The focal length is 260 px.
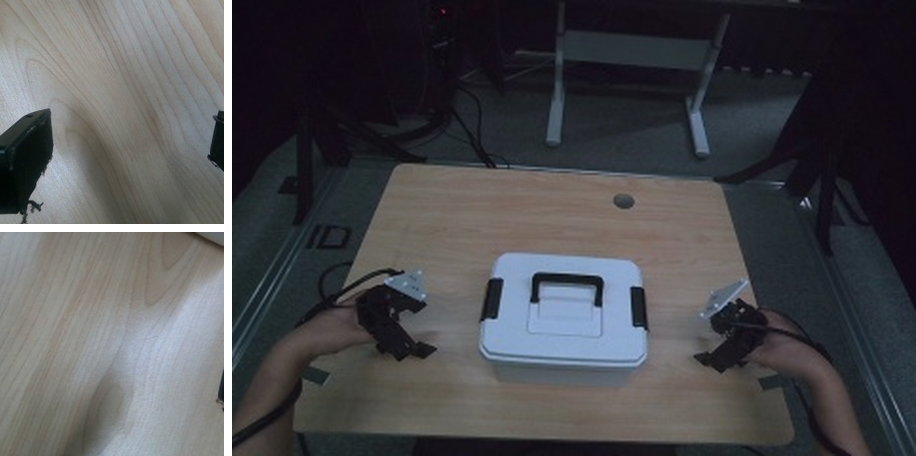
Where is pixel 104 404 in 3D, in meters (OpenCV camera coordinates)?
(-0.005, 0.034, 0.144)

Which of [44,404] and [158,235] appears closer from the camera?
[44,404]

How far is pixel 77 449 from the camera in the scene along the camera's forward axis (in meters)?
0.14

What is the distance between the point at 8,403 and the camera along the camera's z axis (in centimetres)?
13.1

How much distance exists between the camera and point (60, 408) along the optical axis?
0.452 ft

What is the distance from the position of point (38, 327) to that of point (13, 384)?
3.4 cm

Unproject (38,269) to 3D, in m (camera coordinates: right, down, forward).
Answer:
(-0.044, -0.045, 0.148)

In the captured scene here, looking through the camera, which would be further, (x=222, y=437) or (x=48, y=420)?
(x=222, y=437)

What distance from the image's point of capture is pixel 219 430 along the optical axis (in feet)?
0.52

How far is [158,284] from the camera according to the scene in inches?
6.53

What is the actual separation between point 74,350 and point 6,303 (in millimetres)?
48

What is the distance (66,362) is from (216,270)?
11.6 centimetres

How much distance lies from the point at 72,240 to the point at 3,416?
111 mm

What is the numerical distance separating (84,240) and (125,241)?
0.087ft

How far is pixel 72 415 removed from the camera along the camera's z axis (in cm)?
13.9

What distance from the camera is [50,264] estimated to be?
0.15 meters

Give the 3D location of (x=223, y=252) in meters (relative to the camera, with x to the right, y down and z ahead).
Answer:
(0.073, -0.061, 0.182)

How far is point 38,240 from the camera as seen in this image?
0.15 metres

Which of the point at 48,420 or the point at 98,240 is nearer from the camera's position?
the point at 48,420

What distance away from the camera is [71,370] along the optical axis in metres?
0.14
